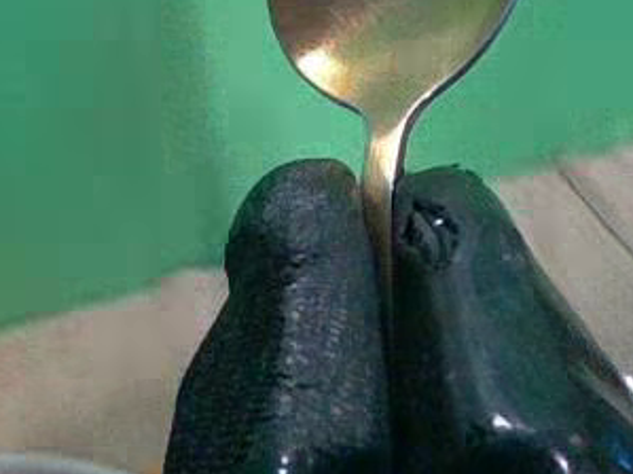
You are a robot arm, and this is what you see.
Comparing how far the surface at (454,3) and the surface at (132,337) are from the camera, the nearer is the surface at (454,3).
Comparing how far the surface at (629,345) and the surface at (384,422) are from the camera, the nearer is the surface at (384,422).
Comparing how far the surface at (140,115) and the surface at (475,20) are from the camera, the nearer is the surface at (475,20).
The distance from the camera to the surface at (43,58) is 25 cm.
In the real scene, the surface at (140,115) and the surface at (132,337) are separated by 8 cm, point to point.
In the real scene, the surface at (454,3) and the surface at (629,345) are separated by 21 cm, point to point.
